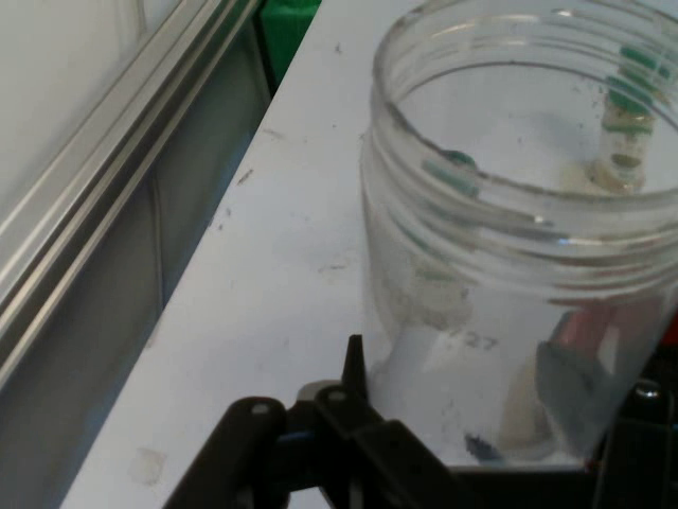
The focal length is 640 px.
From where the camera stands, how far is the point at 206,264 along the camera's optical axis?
17.25 inches

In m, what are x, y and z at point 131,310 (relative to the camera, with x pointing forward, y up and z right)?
(0.747, -0.064, -0.240)

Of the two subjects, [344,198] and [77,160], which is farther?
[77,160]

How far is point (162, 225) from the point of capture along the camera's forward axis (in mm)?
786

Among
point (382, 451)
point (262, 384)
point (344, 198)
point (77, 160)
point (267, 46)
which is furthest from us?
point (267, 46)

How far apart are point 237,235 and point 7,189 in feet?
0.694

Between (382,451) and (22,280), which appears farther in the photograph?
(22,280)

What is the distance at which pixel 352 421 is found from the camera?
0.125m

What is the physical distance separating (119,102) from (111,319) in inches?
9.63

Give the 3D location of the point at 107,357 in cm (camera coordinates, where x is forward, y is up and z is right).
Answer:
(70.9, -11.3, -25.5)

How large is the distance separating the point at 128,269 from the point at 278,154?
11.94 inches

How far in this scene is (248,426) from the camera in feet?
0.410

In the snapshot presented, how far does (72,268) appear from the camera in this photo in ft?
1.674

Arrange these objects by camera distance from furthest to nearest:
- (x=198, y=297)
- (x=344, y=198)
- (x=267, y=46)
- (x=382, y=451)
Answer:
(x=267, y=46) > (x=344, y=198) > (x=198, y=297) > (x=382, y=451)

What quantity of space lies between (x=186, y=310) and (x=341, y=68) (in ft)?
0.919

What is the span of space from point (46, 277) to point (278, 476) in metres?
0.406

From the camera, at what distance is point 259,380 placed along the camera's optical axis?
37.3 centimetres

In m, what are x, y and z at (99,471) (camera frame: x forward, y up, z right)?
(0.346, -0.116, -0.129)

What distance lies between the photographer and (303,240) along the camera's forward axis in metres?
0.445

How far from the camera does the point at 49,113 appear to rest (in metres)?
0.572

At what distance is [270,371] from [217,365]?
33mm

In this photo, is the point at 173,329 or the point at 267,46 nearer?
the point at 173,329

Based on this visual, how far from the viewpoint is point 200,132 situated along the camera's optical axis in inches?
33.26
